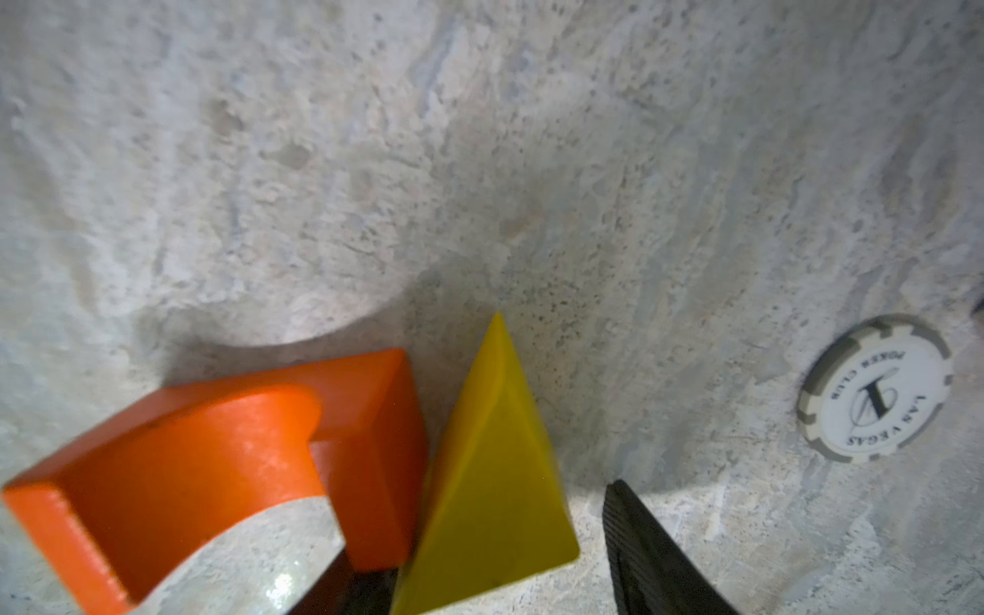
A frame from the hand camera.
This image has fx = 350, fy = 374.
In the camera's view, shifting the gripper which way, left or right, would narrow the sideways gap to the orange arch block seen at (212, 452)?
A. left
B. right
A
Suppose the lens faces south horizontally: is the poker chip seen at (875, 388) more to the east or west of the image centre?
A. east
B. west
B
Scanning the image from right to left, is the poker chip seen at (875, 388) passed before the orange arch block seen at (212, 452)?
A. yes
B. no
A
